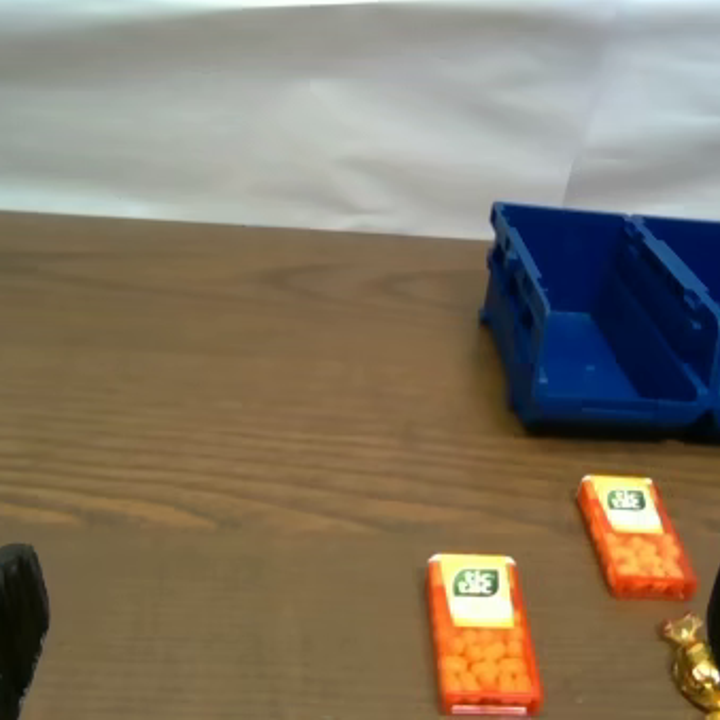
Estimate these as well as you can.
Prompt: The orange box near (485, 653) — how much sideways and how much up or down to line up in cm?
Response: 3.9cm right and 15.0cm down.

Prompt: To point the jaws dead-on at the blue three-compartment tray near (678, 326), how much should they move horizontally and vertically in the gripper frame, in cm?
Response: The gripper should go 16.2cm right and 9.6cm down.

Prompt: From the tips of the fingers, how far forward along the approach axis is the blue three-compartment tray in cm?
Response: About 29.7cm along the axis.

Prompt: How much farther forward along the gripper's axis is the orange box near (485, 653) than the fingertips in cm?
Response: About 11.3cm, forward only.

